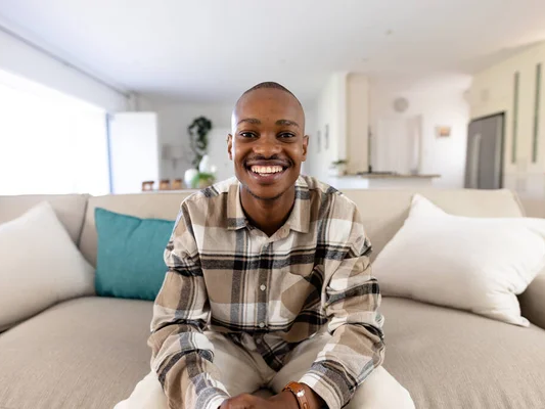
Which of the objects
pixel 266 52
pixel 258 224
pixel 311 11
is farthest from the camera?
pixel 266 52

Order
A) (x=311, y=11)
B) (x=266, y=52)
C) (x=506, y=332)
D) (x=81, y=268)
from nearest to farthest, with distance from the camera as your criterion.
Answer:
(x=506, y=332), (x=81, y=268), (x=311, y=11), (x=266, y=52)

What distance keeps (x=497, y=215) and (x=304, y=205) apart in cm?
111

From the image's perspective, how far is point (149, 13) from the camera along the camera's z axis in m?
3.51

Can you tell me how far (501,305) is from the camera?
1063 mm

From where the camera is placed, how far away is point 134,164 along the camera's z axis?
21.6 ft

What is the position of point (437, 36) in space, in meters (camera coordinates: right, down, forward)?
(1.97, -2.01, 4.20)

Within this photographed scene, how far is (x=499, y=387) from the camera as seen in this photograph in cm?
78

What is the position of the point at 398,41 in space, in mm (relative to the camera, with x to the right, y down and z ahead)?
(1561, -2022, 4362)

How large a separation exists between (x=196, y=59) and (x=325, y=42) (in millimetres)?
1879

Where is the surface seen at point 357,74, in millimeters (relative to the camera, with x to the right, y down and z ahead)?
(1420, -2177, 5884)

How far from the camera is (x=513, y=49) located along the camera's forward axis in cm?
476

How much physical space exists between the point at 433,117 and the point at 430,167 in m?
1.13

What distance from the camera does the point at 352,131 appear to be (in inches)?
235

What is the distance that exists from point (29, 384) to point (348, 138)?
5673mm

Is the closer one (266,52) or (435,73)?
(266,52)

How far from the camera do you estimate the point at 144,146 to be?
660 cm

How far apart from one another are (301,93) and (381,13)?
12.5 feet

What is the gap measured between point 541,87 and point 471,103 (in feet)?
5.04

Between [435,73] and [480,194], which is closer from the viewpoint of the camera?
[480,194]

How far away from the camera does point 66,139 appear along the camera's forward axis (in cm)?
528

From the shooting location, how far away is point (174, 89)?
7054mm

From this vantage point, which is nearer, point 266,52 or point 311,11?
point 311,11
